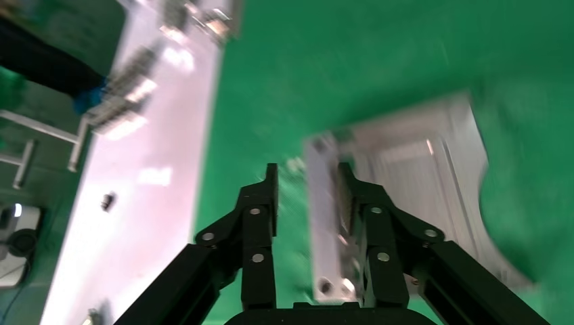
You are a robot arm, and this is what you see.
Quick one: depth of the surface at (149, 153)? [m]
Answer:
0.552 metres
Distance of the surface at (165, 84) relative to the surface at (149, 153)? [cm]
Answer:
15.9 centimetres
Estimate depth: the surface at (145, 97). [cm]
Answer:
63.1 centimetres
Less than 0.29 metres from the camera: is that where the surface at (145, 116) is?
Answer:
no
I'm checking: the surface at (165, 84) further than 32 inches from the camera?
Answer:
no
